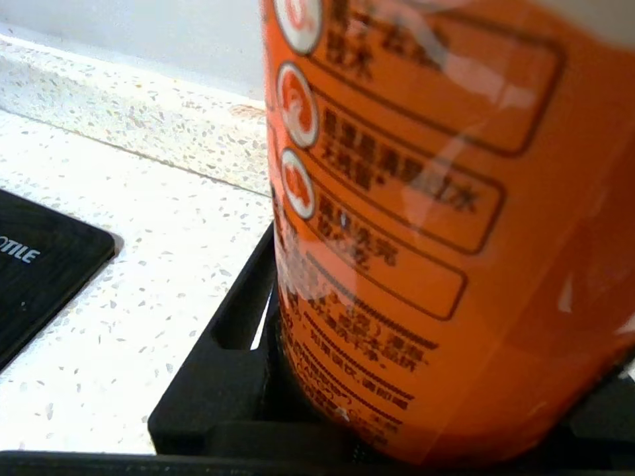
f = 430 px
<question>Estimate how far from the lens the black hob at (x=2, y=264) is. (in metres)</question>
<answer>approximately 0.176 m</answer>
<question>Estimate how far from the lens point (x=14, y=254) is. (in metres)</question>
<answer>approximately 0.180 m</answer>
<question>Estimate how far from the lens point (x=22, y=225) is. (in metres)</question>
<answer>approximately 0.191 m</answer>
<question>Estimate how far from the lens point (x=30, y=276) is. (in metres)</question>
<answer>approximately 0.172 m</answer>
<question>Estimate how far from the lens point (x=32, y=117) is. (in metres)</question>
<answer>approximately 0.249 m</answer>
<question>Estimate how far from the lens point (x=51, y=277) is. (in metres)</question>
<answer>approximately 0.172 m</answer>
